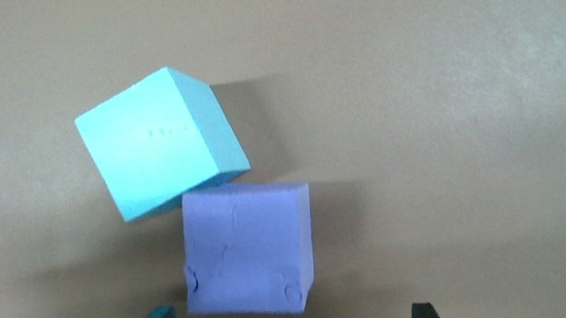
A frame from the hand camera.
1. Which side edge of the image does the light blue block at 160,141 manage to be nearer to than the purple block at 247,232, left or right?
left
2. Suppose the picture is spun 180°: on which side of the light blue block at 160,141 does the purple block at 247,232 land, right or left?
left
